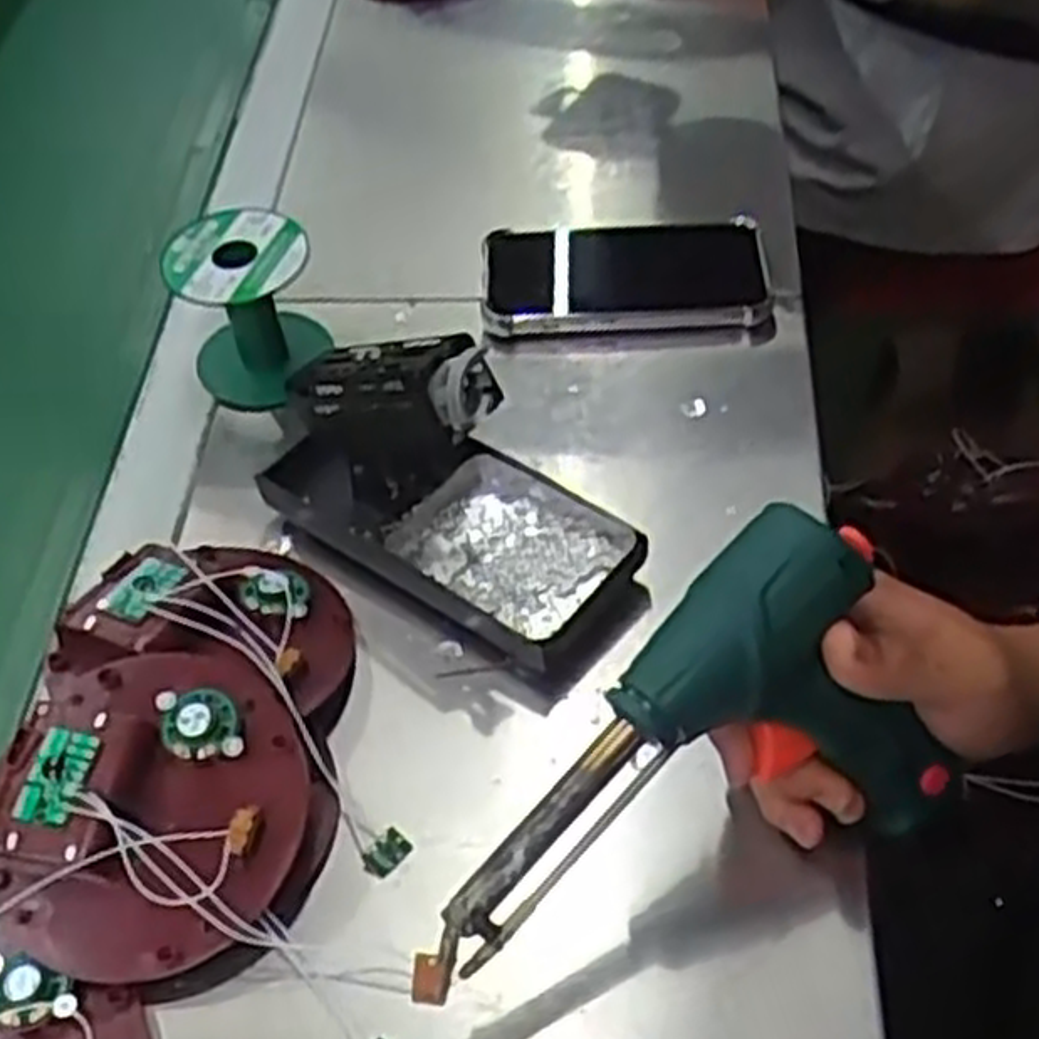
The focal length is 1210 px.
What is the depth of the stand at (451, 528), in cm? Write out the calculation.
Edges: (294, 376), (628, 588)
Physical size across the view ≈ 16.4 cm
Size in the image = √((628 − 294)² + (588 − 376)²) = 396 px
Depth = focal length × physical size ÷ size in the image = 1210 × 16.4 ÷ 396 = 50.1 cm
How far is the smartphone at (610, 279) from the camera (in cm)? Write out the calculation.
Edges: (483, 288), (768, 276)
Physical size across the view ≈ 15.2 cm
Size in the image = √((768 − 483)² + (288 − 276)²) = 285 px
Depth = focal length × physical size ÷ size in the image = 1210 × 15.2 ÷ 285 = 64.5 cm
